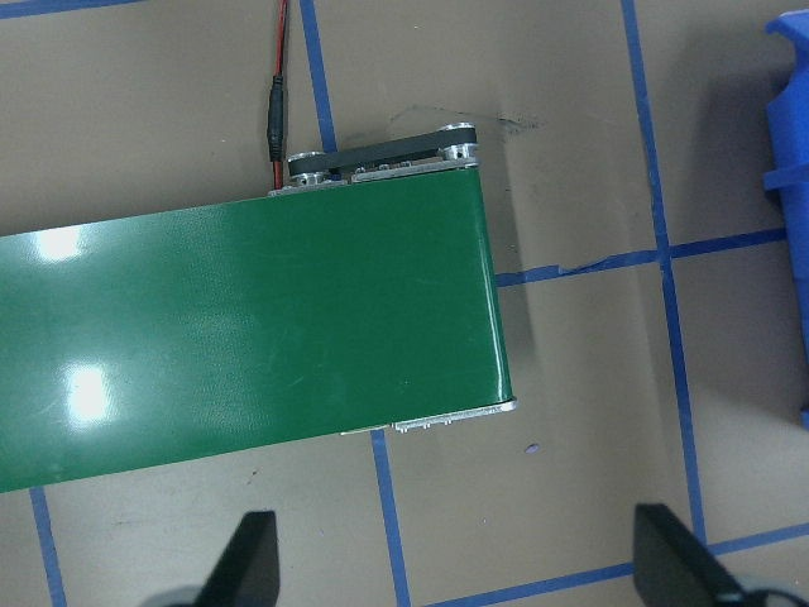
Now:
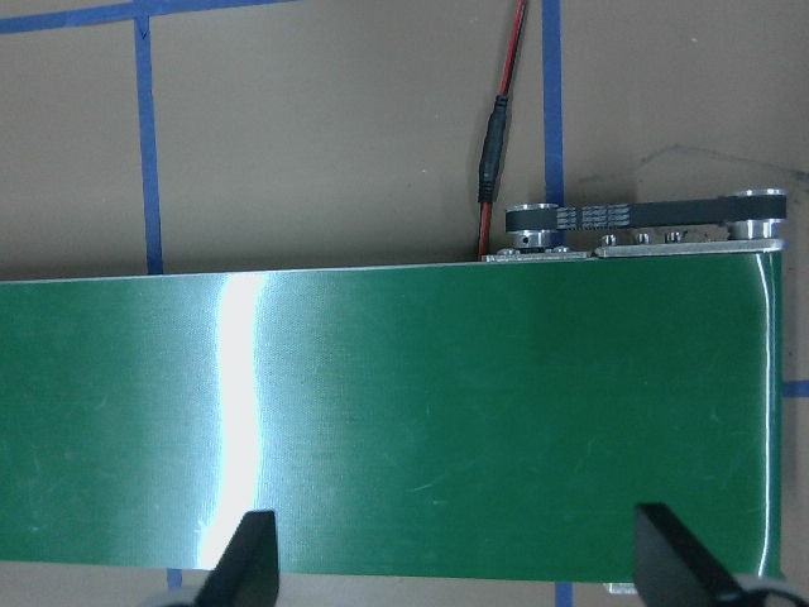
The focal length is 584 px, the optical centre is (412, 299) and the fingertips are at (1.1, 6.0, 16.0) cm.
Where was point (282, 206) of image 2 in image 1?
[103, 179]
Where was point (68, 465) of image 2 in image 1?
out of view
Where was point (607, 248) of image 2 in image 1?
[357, 175]
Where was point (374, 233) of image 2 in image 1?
[188, 193]
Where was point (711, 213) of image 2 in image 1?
[427, 144]
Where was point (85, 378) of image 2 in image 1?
out of view
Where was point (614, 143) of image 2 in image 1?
[369, 107]
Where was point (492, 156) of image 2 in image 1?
[276, 123]
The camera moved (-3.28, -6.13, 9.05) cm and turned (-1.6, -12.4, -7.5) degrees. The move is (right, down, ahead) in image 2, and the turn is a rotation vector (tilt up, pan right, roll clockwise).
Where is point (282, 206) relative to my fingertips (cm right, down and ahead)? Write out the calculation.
Same point in image 1: (103, 179)
Lens distortion: small
With the camera's turn undone = (103, 179) rotated by (1.6, 12.4, 7.5) degrees = (266, 144)
Disparity in y = 144 - 206 = -62 px
Pixels from centre = 144 - 299 = -155 px
Depth = (focal length × move down - pixels from centre × move ahead) / disparity = (584 × (-6.13) - (-155) × 9.05) / (-62) = (-3579.92 - (-1402.75)) / (-62) = -2177.17 / (-62) = 35.1 cm
Right of the camera = (x - centre x) × depth / focal length = (282 - 412) × 35.1 / 584 = -7.8 cm
Down from the camera = (y - centre y) × depth / focal length = (206 - 299) × 35.1 / 584 = -5.6 cm
From the fingertips = (right, down, depth) - fingertips = (-7.8, -5.6, 35.1) - (1.1, 6.0, 16.0) = (-8.9, -11.6, 19.1) cm
If I closed now, would that point be between the fingertips? no
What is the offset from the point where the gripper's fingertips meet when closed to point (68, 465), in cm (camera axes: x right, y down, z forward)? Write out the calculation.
Same point in image 1: out of view, so can't triangulate
Estimated depth ≈ 30.6 cm
Right of the camera = (x - centre x) × depth / focal length = (68 - 412) × 30.6 / 584 = -18.0 cm
Down from the camera = (y - centre y) × depth / focal length = (465 - 299) × 30.6 / 584 = 8.7 cm
From the fingertips = (right, down, depth) - fingertips = (-18.0, 8.7, 30.6) - (1.1, 6.0, 16.0) = (-19.1, 2.7, 14.6) cm
If I closed now, would that point be between the fingertips? no
